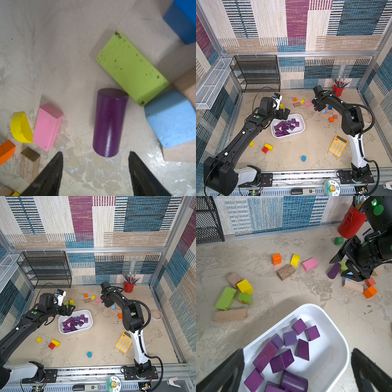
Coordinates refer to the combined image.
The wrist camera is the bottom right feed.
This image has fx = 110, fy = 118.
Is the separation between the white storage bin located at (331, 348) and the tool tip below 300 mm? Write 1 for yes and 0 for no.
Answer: 1
